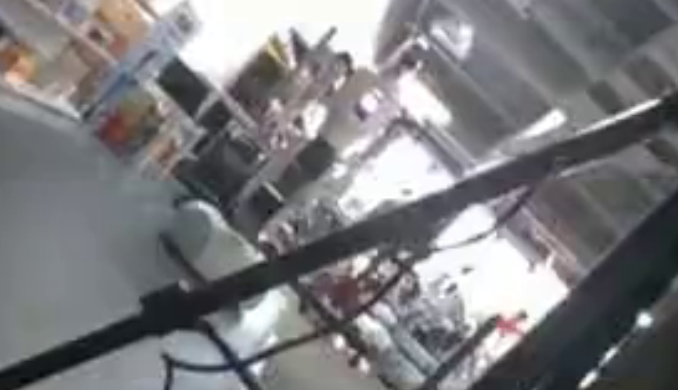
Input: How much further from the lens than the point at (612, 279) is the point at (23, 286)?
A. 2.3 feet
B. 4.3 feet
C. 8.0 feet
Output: B
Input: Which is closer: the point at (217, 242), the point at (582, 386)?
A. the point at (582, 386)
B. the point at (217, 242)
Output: A
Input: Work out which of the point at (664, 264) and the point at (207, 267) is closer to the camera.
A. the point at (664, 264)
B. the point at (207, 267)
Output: A
